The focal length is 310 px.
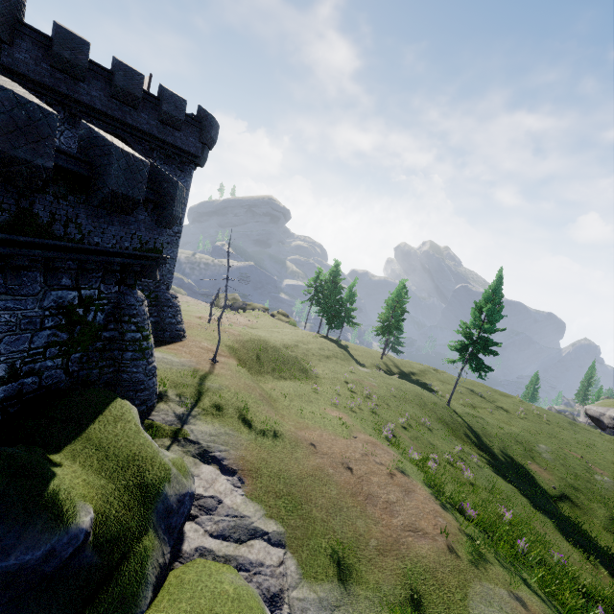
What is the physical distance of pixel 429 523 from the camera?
11414 mm

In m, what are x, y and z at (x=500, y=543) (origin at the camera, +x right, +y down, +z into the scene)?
(8.00, 9.79, 12.70)

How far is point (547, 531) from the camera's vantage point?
1889 cm

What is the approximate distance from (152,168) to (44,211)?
15.2ft

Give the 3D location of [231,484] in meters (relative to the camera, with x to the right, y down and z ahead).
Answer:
(-2.75, 6.46, 11.21)

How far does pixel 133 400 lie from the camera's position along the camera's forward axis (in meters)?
12.5

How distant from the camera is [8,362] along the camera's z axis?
8.79 meters

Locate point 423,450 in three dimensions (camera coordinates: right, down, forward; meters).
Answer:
(8.02, 9.87, 21.12)

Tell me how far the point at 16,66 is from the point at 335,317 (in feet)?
136

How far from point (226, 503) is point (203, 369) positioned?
897 cm

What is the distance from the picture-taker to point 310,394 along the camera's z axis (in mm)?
22719

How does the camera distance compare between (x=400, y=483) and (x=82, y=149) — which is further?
(x=400, y=483)

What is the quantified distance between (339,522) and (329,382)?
1688 cm

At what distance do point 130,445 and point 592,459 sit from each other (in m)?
42.2

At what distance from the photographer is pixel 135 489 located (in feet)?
28.0

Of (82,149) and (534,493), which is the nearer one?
(82,149)

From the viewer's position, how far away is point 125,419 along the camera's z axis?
34.0 feet

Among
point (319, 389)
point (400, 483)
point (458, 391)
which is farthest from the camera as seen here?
point (458, 391)

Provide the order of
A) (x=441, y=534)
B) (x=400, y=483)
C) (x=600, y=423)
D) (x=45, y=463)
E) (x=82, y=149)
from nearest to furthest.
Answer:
(x=45, y=463) → (x=82, y=149) → (x=441, y=534) → (x=400, y=483) → (x=600, y=423)

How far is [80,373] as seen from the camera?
11125mm

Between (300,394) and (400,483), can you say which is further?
(300,394)

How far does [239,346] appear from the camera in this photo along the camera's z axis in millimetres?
25469

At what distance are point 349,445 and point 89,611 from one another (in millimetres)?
11545
